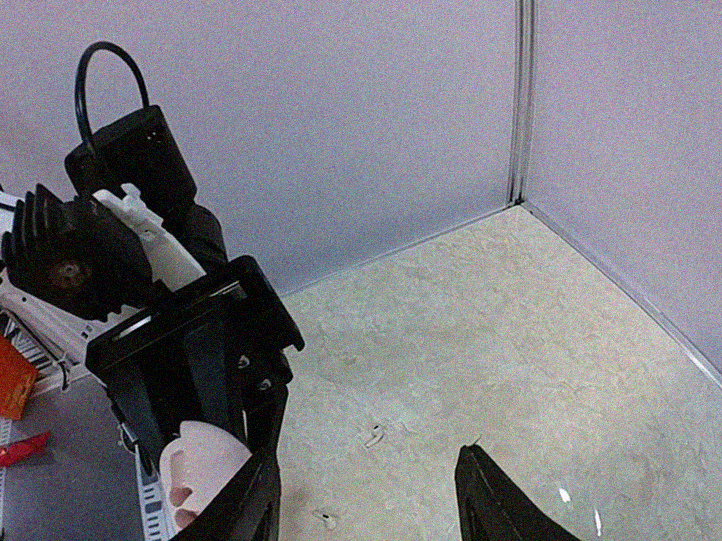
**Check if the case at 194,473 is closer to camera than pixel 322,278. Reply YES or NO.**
YES

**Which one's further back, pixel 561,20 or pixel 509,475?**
pixel 561,20

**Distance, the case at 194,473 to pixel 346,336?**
48.5 centimetres

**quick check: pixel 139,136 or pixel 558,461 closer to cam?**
pixel 139,136

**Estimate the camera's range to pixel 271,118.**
51.7 centimetres

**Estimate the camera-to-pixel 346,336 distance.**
58.9 centimetres

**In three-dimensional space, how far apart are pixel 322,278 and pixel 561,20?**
63.2 centimetres

